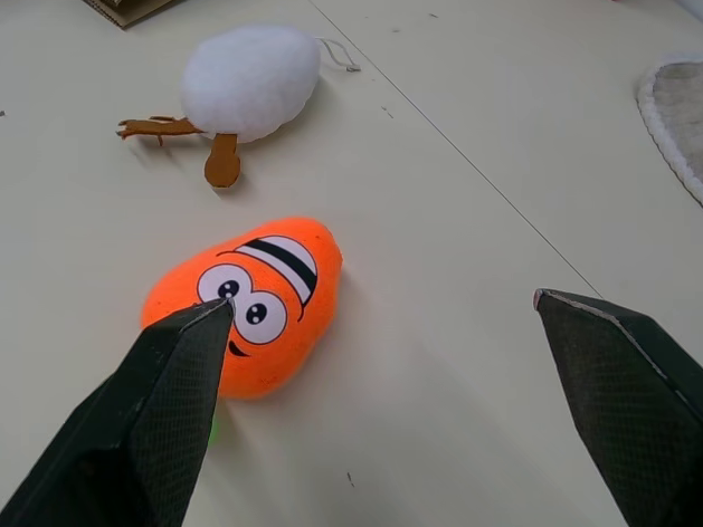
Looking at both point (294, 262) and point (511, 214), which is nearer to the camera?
point (294, 262)

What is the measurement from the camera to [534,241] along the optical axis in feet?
0.93

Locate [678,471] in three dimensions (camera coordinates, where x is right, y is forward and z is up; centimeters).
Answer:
(4.5, 6.1, -2.9)

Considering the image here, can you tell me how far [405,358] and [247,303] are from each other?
9.0cm

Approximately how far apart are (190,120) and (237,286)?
0.12 metres

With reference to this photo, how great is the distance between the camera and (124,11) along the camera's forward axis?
0.30 metres

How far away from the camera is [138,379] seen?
0.210 feet

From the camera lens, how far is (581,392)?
0.08 metres

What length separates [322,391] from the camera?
0.21 metres

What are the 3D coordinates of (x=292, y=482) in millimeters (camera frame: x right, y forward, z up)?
(-26, 190, -95)

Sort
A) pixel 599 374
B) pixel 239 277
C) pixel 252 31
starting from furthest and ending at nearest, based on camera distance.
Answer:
pixel 252 31
pixel 239 277
pixel 599 374

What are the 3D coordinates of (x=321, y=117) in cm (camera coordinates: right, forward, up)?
(-2.0, 29.0, 9.6)

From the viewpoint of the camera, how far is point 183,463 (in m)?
0.07

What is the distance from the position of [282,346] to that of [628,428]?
0.438 ft

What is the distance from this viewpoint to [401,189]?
27.9 centimetres

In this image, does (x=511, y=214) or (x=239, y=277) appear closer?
(x=239, y=277)

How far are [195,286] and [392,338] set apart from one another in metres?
0.10

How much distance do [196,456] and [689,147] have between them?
16.40 inches

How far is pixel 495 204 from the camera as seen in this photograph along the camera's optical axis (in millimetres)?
291

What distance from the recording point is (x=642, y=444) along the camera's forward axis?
2.66 inches

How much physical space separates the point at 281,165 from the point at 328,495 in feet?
0.59

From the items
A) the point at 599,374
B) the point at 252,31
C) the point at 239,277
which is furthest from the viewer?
the point at 252,31

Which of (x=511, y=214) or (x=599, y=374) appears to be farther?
(x=511, y=214)
